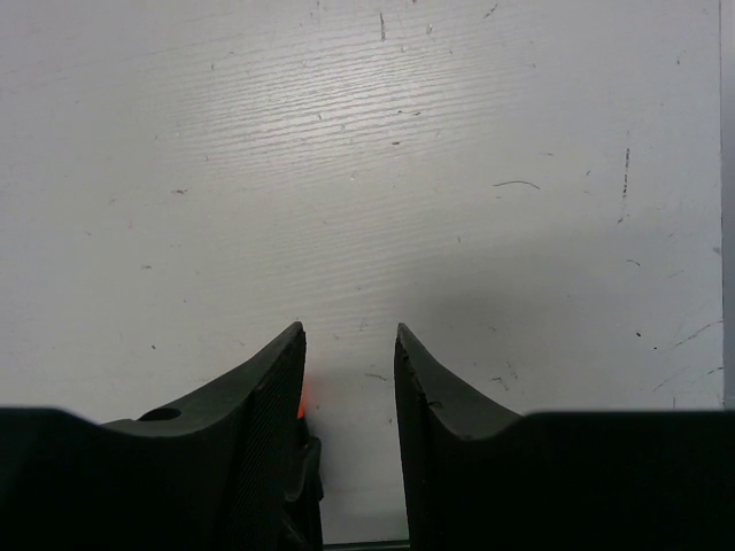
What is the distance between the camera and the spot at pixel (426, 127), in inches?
11.1 in

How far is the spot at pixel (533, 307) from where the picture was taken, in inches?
11.9 in

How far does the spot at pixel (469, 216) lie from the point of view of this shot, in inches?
11.5 in

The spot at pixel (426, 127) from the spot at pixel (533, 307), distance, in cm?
13.7 cm

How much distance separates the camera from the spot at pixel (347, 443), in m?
0.342 m

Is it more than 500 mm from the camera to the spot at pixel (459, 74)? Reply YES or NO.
NO

